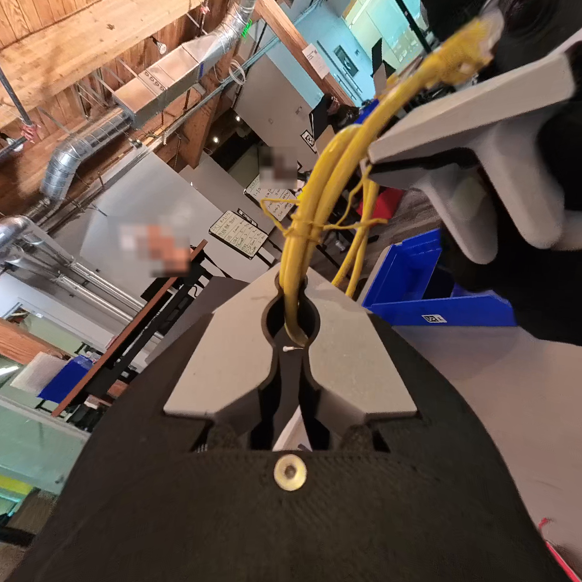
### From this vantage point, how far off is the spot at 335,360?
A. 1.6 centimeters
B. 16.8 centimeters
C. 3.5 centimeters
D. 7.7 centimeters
D

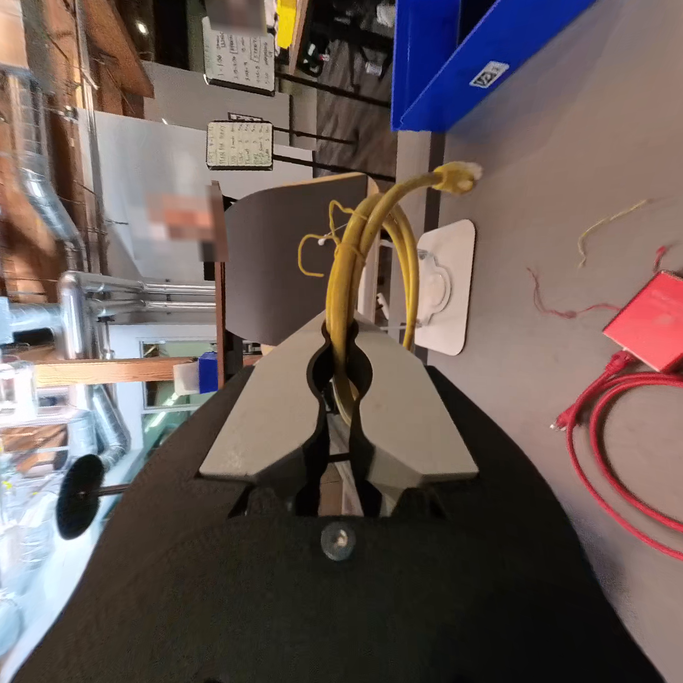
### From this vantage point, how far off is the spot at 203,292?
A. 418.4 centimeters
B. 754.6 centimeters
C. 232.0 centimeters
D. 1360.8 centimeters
A

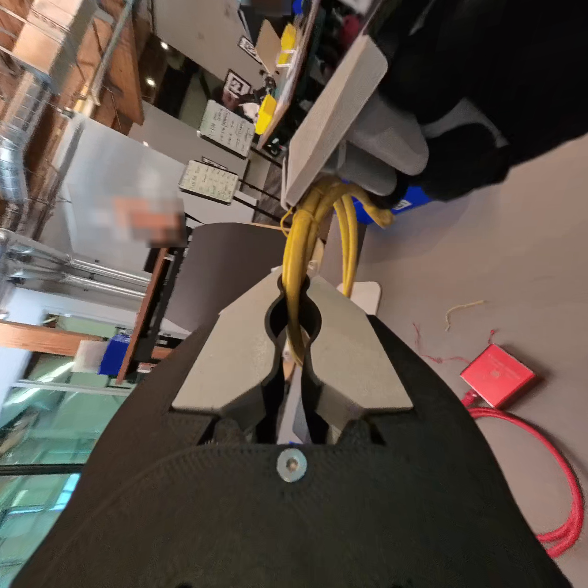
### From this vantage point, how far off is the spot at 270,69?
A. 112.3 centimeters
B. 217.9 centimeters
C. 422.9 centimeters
B

